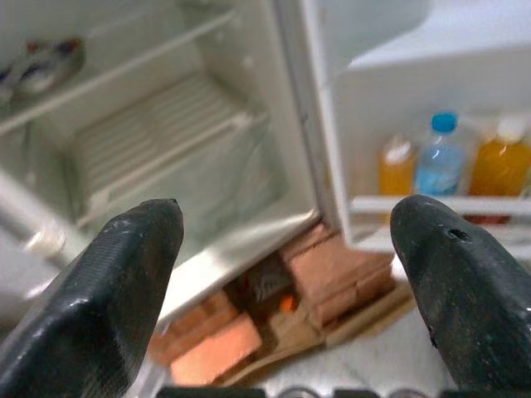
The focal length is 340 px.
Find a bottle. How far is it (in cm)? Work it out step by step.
Position in the image: (441, 157)
Endpoints: (421, 150), (465, 158)
Apparent size = sqrt((465 - 421)**2 + (158 - 150)**2) = 45 px
Real size ~ 5.9 cm
Distance = focal length * real size / apparent size = 340 * 5.9 / 45 = 44.6 cm
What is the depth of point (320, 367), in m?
0.745
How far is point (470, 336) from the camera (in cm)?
6.6
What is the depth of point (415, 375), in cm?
69.6
